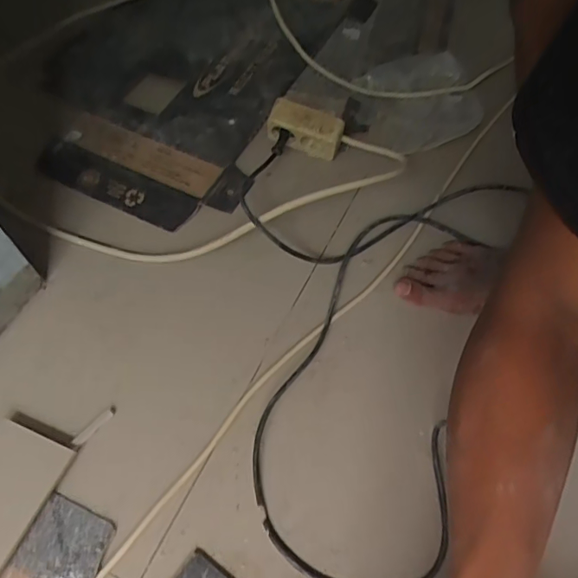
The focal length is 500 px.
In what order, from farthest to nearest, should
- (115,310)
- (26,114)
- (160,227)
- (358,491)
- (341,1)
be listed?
(341,1) → (26,114) → (160,227) → (115,310) → (358,491)

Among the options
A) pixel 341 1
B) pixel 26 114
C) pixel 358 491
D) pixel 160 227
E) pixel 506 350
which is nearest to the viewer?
pixel 506 350

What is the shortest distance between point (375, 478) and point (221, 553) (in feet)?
0.56

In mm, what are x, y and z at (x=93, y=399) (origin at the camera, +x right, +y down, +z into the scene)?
(-213, 120, 540)

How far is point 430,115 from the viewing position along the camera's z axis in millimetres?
777

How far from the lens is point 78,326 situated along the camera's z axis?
580 millimetres

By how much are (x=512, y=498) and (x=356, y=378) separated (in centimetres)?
28.0

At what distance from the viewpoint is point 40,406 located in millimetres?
541

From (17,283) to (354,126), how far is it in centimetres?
53.4

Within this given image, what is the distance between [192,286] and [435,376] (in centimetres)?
31.1

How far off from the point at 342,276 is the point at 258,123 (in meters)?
0.30

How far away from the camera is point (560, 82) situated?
30.6 cm

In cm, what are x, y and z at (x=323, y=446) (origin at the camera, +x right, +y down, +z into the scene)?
(3.7, 17.0, 53.6)

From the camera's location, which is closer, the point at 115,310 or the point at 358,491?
the point at 358,491

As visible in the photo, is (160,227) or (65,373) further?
(160,227)

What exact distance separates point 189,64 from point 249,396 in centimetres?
58.9

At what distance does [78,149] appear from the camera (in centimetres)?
70.1

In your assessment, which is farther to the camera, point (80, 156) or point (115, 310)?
point (80, 156)

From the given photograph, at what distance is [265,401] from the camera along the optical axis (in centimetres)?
55.3

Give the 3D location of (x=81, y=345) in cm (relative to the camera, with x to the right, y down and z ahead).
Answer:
(-23.8, 6.5, 56.9)

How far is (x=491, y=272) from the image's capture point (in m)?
0.59

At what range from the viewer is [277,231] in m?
0.70

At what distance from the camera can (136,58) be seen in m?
0.78
